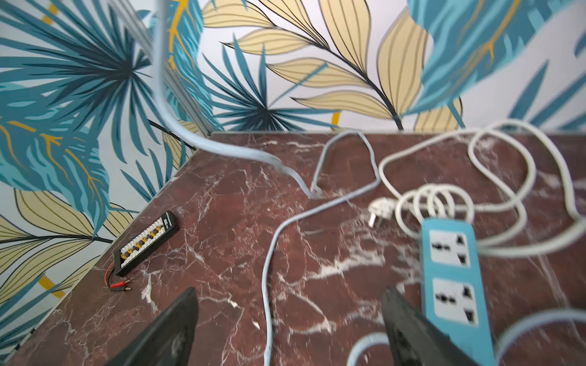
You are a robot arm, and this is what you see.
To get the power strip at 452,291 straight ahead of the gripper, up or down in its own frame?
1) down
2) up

1

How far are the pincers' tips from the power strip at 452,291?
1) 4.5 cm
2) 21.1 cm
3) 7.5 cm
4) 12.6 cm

2

